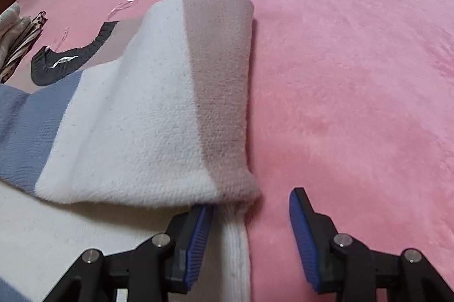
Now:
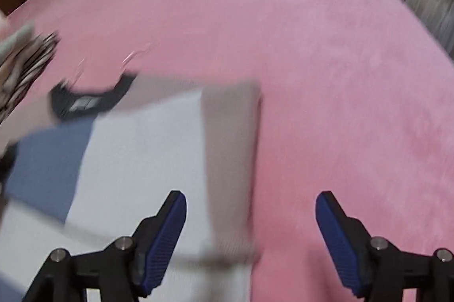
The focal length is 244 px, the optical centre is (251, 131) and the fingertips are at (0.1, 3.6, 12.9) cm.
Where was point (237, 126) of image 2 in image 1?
[227, 36]
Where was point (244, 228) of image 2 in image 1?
[242, 161]
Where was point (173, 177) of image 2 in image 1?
[157, 108]
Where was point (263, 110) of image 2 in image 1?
[258, 30]
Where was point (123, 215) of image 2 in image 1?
[106, 164]
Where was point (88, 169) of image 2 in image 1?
[71, 125]
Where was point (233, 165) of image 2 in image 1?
[225, 81]
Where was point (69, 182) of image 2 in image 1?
[53, 143]
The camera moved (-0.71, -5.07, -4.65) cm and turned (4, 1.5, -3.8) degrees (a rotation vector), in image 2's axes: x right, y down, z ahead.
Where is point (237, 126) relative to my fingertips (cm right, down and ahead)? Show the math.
Match in image 1: (227, 36)
Lens distortion: small
Without the rotation = (227, 36) rotated by (-4, -1.5, 3.8) degrees = (227, 53)
Disparity in y = 53 - 126 = -73 px
Pixels from centre = 53 - 131 = -78 px
Depth = (focal length * move down - pixels from centre * move ahead) / disparity = (244 * (-5.07) - (-78) * (-4.65)) / (-73) = (-1237.08 - 362.7) / (-73) = -1599.78 / (-73) = 21.9 cm
Right of the camera = (x - centre x) * depth / focal length = (237 - 251) * 21.9 / 244 = -1.3 cm
Down from the camera = (y - centre y) * depth / focal length = (126 - 131) * 21.9 / 244 = -0.4 cm
From the fingertips = (right, down, depth) - fingertips = (-1.3, -0.4, 21.9) - (0.1, 3.6, 12.9) = (-1.4, -4.0, 9.0) cm
Between the fingers? no
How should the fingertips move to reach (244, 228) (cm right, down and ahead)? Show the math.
Match in image 1: (242, 161)
Lens distortion: too large to triangulate
Depth ≈ 17.6 cm
Right of the camera ≈ -0.5 cm
Down from the camera ≈ 7.4 cm
From the fingertips = (right, down, depth) - fingertips = (-0.5, 7.4, 17.6) - (0.1, 3.6, 12.9) = (-0.6, 3.8, 4.7) cm
Between the fingers? no
